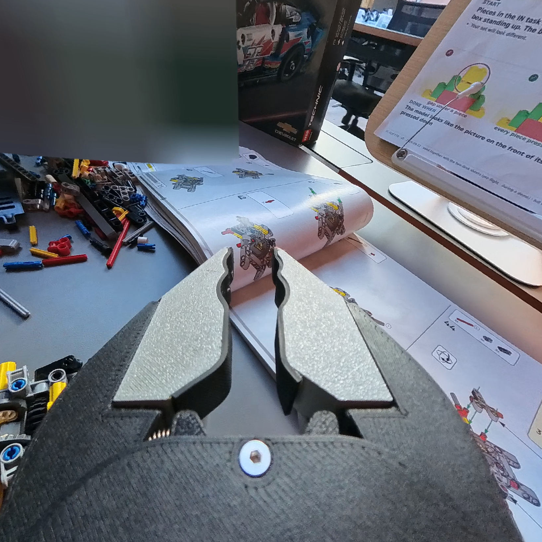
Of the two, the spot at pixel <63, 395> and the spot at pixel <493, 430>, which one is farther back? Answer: The spot at pixel <493, 430>
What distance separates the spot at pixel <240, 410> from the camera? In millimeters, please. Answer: Approx. 162 millimetres
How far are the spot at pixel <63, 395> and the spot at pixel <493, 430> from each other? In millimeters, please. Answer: Approx. 246 millimetres
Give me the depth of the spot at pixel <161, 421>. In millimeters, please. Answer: Approx. 59 millimetres
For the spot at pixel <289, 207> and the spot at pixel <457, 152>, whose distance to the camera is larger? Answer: The spot at pixel <457, 152>
